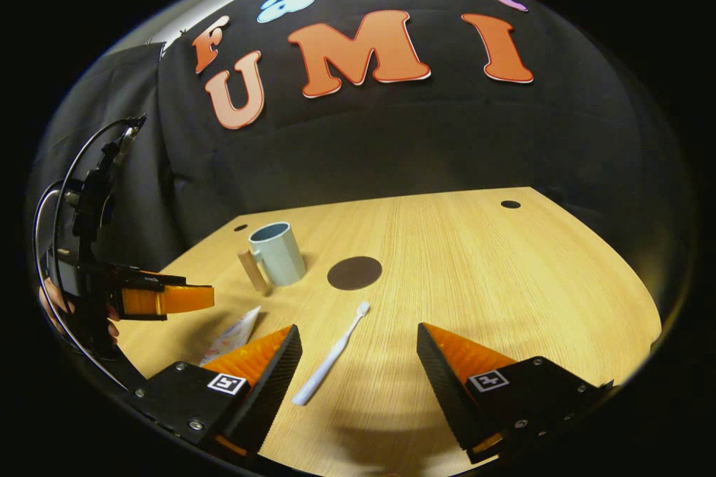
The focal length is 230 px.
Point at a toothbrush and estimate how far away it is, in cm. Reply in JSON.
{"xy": [332, 356], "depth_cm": 19.8}
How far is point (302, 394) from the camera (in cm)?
15.2
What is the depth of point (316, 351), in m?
0.212
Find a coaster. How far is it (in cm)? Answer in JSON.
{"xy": [353, 272], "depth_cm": 34.6}
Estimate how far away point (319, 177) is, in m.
0.666
